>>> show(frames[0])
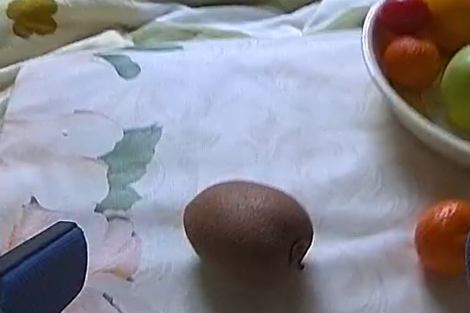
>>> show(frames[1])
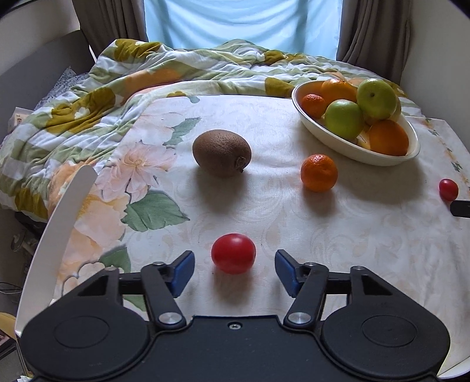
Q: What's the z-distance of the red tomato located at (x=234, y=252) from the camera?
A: 152 mm.
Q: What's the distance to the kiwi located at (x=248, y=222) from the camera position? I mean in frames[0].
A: It's about 278 mm away.
